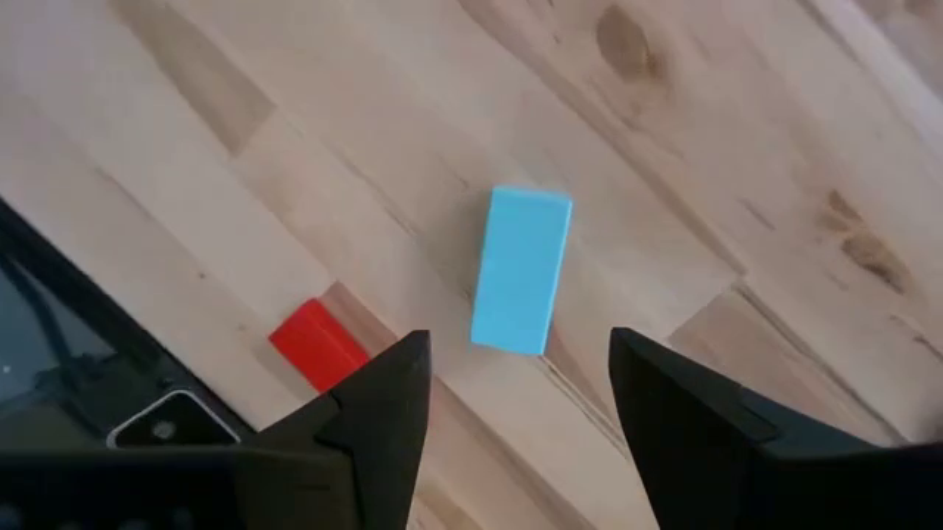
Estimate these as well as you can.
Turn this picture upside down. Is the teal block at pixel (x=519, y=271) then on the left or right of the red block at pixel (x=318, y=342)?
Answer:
Left.
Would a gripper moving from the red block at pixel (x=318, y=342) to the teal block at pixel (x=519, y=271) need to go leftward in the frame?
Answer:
No.
